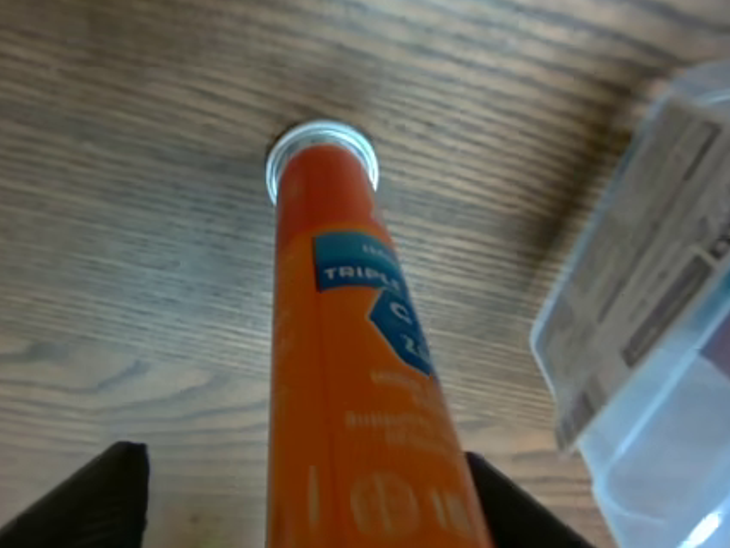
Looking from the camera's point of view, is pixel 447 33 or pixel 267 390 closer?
pixel 447 33

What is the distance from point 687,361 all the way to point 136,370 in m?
0.178

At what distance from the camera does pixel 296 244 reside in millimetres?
118

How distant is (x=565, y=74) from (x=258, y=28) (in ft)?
0.292

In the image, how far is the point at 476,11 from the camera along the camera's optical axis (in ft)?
0.513

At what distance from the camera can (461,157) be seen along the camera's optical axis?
178 mm

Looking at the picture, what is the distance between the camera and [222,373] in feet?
0.701

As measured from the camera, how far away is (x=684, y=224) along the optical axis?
0.141m

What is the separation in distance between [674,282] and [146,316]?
16.2cm

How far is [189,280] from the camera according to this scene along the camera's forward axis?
7.48 inches

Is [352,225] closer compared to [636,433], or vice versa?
[352,225]

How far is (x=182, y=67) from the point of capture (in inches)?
6.04

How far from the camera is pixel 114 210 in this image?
0.568ft

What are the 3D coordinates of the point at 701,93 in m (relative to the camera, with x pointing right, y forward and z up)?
(0.093, 0.168, 0.050)

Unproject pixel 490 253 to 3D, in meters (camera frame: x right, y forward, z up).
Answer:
(0.042, 0.198, 0.007)

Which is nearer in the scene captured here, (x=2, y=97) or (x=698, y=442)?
(x=698, y=442)

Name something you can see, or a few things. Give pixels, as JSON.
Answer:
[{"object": "tube", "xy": [354, 359]}]

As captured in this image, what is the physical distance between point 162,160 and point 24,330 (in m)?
0.089
